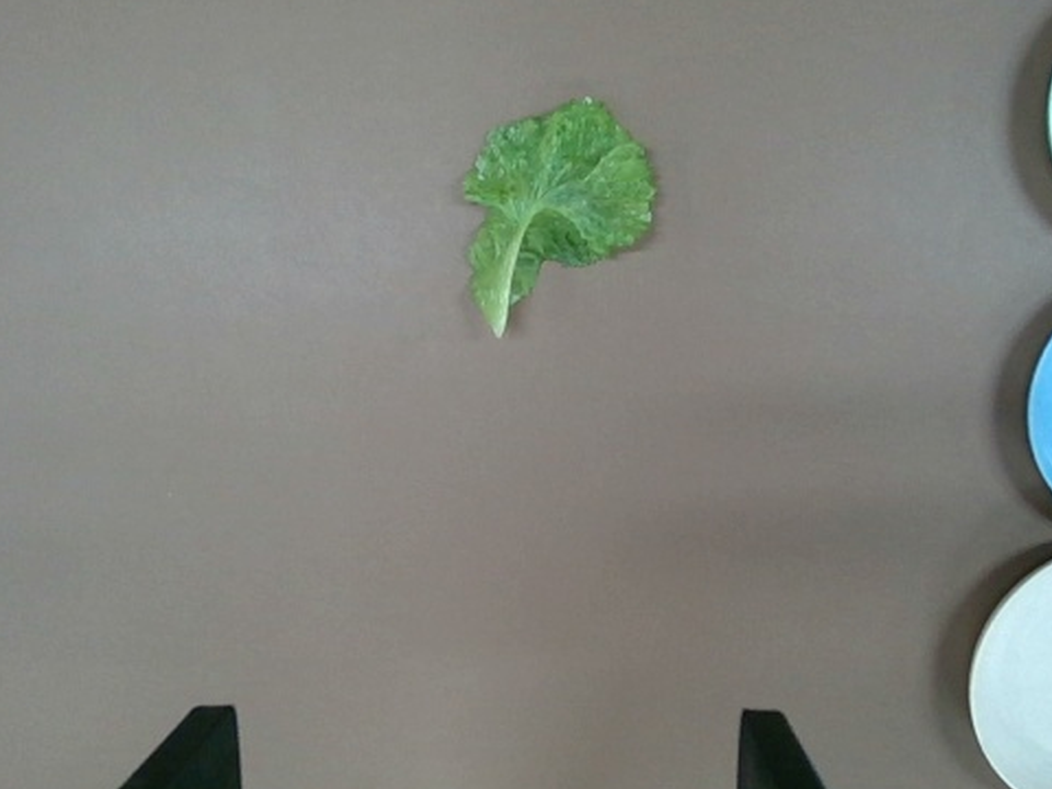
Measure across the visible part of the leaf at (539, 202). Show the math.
Physical size ≈ 13.7 cm
Endpoints: (470, 252), (631, 138)
Size in the image = √((631 - 470)² + (252 - 138)²) = 197 px
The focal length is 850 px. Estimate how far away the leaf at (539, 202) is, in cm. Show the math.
Distance from the camera = focal length · physical size / size in the image = 850 · 13.7 / 197 = 59.1 cm
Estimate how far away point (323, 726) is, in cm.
67.2
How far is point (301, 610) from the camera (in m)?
0.66
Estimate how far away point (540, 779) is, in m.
0.68
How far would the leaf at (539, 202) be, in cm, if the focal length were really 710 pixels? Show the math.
Distance from the camera = focal length · physical size / size in the image = 710 · 13.7 / 197 = 49.4 cm
